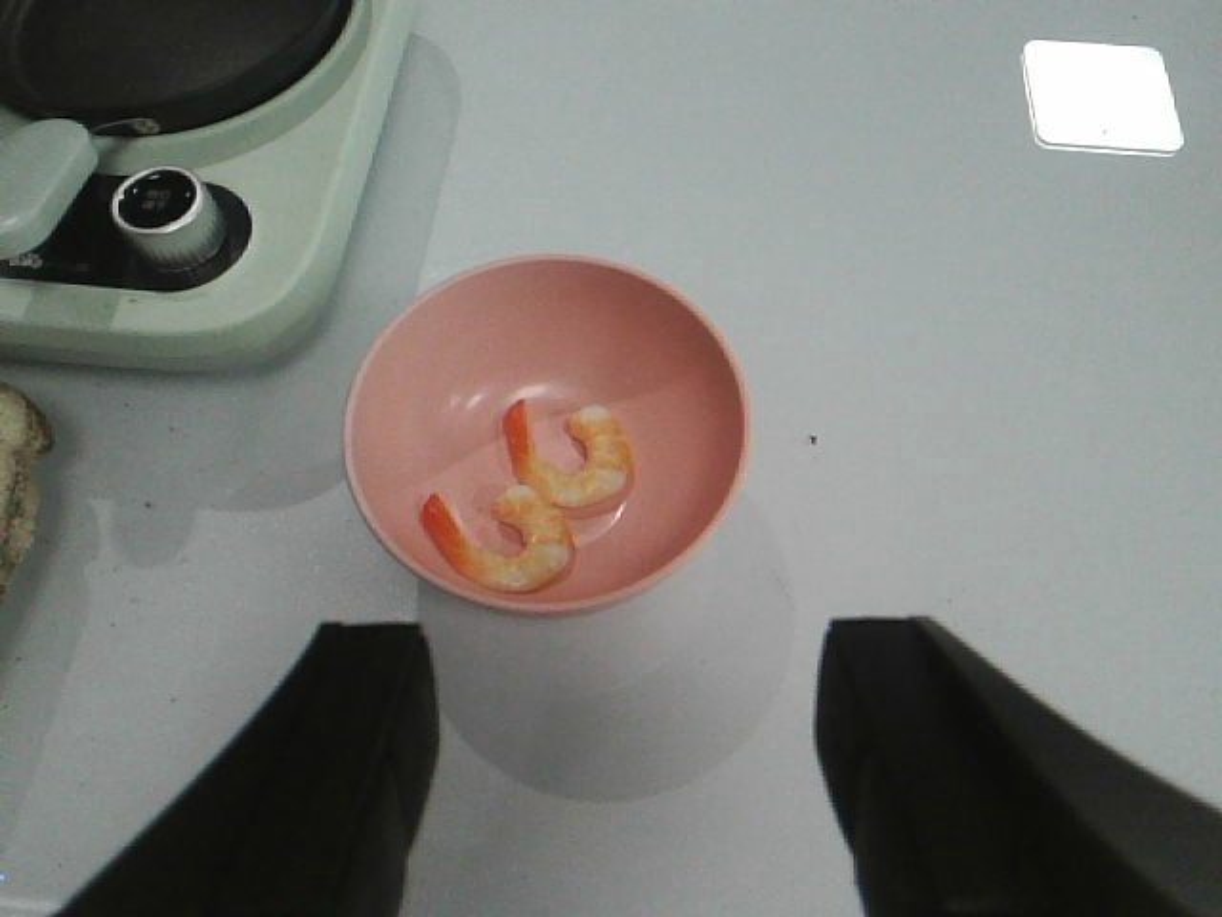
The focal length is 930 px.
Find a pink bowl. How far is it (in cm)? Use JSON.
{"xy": [566, 333], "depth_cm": 35.6}
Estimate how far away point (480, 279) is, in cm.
33.8
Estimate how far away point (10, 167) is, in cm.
31.0
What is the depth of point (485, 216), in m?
0.426
